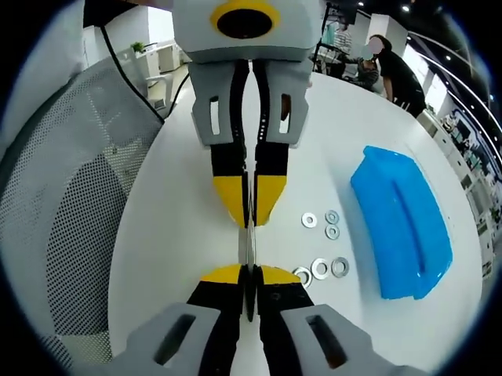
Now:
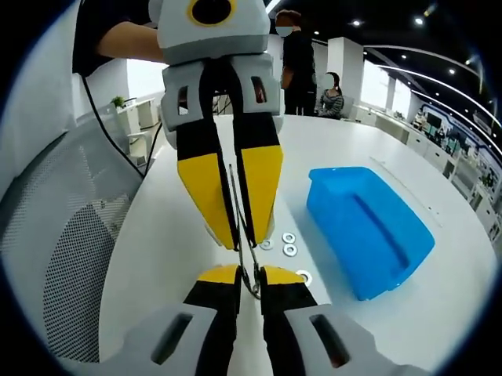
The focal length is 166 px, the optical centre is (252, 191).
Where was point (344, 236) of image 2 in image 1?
[389, 230]
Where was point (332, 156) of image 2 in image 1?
[373, 131]
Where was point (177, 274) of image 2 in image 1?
[203, 248]
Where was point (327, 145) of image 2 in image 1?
[368, 118]
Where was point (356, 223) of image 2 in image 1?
[392, 214]
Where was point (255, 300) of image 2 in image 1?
hidden
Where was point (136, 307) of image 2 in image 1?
[150, 287]
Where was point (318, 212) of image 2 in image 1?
[365, 194]
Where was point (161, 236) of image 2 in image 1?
[183, 197]
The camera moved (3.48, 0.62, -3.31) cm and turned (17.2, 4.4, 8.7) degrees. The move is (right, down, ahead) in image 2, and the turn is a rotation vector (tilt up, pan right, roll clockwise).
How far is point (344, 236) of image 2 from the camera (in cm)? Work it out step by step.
Same point in image 1: (389, 230)
Lens distortion: too large to triangulate
Estimated depth ≈ 14.2 cm
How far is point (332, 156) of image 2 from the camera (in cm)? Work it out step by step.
Same point in image 1: (373, 131)
Lens distortion: too large to triangulate
Estimated depth ≈ 36.4 cm
